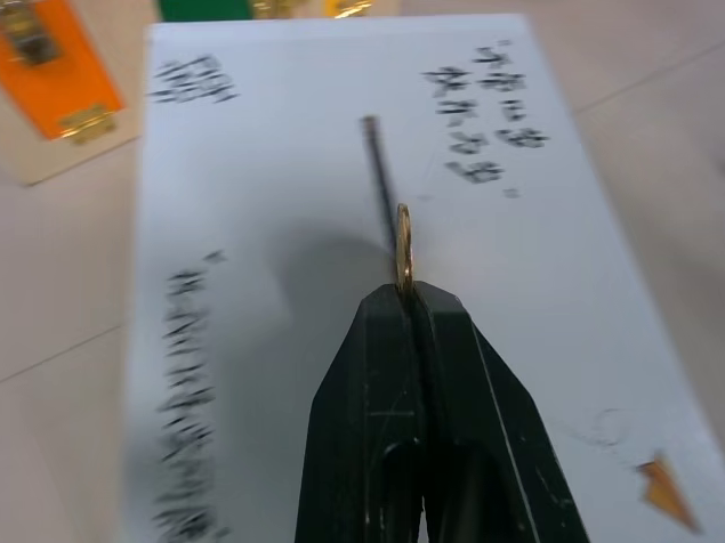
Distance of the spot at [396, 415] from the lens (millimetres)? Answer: It's about 60 millimetres away.
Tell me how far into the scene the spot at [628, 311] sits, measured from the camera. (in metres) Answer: Roughly 0.110 metres from the viewpoint.
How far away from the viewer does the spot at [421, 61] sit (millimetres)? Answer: Approximately 138 millimetres.
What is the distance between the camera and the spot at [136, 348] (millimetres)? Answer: I'd estimate 98 millimetres.
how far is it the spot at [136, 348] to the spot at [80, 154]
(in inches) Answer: It comes to 9.5 inches.
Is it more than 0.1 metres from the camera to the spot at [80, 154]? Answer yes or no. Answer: yes
